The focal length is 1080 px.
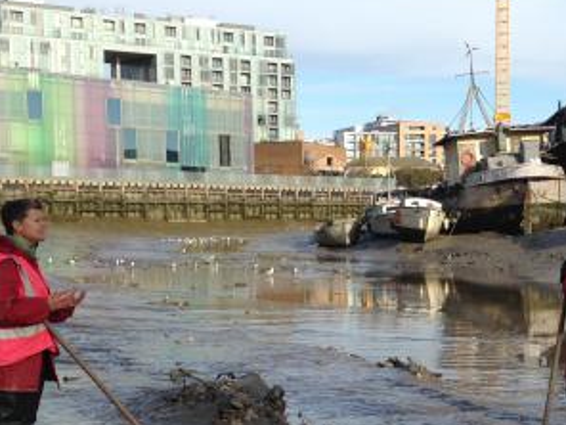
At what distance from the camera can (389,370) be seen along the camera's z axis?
13276 millimetres

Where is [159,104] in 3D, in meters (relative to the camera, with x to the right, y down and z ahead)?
(-7.97, -7.04, 74.13)

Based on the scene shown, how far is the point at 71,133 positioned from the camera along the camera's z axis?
2766 inches

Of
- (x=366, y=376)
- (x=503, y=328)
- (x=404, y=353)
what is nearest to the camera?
(x=366, y=376)

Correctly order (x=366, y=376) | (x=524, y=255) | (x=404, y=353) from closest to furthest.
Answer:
(x=366, y=376)
(x=404, y=353)
(x=524, y=255)

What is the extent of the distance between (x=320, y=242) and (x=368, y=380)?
37023mm

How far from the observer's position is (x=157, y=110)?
7385 centimetres

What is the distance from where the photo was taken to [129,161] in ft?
238

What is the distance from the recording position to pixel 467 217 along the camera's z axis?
4251 cm

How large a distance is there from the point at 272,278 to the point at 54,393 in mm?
21045

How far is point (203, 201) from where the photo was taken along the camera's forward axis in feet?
214

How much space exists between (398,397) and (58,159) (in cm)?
6048

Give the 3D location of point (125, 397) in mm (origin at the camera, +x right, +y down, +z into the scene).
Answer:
(-1541, 1824, 10843)

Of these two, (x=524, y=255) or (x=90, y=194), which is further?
(x=90, y=194)

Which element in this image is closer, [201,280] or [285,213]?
[201,280]

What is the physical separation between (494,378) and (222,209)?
2096 inches

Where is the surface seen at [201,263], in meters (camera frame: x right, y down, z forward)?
(-2.82, 1.81, 38.87)

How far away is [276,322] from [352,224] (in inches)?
1143

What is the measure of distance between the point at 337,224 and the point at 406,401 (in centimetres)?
3747

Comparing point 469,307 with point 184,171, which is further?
point 184,171

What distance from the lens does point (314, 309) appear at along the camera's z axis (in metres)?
22.5

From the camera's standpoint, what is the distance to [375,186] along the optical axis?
249ft

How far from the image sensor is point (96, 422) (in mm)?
9777
